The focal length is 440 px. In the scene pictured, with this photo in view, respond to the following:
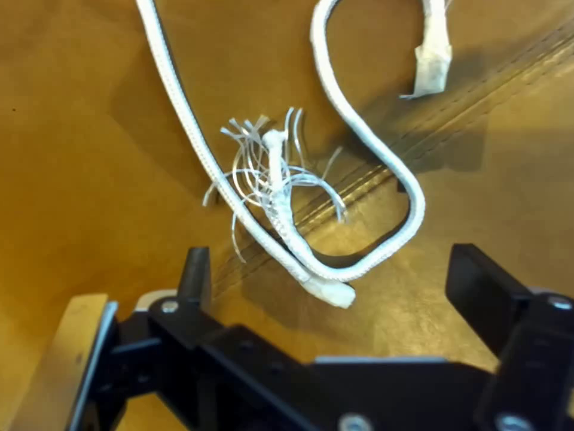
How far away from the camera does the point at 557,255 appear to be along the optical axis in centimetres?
22.2

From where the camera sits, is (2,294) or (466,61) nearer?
(466,61)

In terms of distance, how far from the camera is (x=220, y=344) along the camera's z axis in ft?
0.298

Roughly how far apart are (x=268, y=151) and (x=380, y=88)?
59mm

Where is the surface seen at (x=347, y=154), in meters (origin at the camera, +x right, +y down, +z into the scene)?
(0.029, -0.029, 0.212)

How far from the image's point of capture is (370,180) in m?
0.215

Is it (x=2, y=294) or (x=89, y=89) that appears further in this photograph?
(x=2, y=294)

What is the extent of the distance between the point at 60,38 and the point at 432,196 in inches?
7.60

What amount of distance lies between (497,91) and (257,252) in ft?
0.442

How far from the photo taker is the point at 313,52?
0.200 metres

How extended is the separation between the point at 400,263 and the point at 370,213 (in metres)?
0.031

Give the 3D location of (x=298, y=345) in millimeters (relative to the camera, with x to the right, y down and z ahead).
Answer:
(6, 70, 239)

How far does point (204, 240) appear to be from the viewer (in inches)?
8.89

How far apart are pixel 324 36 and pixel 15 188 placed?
6.90 inches

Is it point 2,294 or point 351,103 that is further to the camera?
point 2,294

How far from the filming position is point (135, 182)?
0.719 ft

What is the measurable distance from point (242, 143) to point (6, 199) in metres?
0.132

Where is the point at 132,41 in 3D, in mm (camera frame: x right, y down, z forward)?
(-72, -82, 200)

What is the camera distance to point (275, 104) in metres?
0.207

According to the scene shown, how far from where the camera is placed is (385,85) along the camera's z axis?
0.670ft

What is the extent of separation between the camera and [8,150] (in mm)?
217
